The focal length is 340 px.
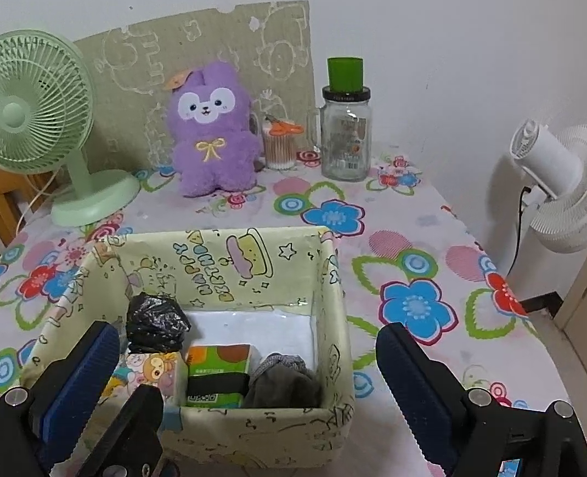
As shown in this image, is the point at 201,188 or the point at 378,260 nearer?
the point at 378,260

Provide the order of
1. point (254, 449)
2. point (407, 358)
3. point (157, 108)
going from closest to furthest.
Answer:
point (407, 358)
point (254, 449)
point (157, 108)

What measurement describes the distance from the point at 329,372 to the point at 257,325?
0.127 meters

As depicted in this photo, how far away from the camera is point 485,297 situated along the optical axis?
0.312 m

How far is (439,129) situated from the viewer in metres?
0.630

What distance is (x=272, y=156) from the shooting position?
54.7cm

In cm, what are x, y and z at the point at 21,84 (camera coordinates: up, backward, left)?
(19.2, -28.1, 32.6)

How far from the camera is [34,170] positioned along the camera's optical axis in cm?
37.4

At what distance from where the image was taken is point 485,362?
0.252 metres

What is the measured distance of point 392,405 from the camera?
233 mm

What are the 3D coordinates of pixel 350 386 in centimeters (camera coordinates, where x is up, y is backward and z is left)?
(-7.1, -15.1, -2.9)

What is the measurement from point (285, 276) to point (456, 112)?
1.859 feet

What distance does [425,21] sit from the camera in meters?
0.499

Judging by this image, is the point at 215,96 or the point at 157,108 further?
the point at 157,108

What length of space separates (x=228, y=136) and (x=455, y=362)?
412 mm

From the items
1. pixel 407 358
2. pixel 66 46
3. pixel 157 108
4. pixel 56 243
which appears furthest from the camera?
pixel 157 108

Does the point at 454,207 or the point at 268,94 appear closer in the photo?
the point at 268,94

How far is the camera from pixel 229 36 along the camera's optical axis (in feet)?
1.605

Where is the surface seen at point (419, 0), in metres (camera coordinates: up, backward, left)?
(0.426, -0.474, -0.249)

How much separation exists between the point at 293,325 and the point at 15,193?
709mm

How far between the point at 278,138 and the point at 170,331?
37.5 cm

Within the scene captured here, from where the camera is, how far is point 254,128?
51.5 cm

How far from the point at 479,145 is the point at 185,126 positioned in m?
0.616
